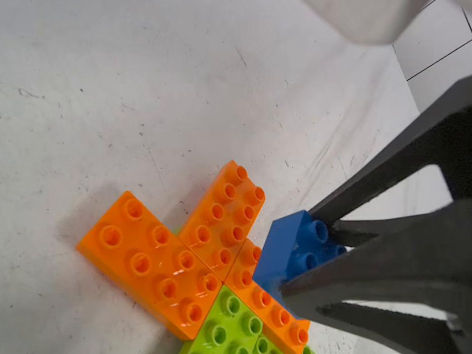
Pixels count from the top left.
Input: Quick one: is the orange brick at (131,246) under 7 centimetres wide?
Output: Yes.
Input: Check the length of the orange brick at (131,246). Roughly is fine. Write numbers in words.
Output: Six centimetres.
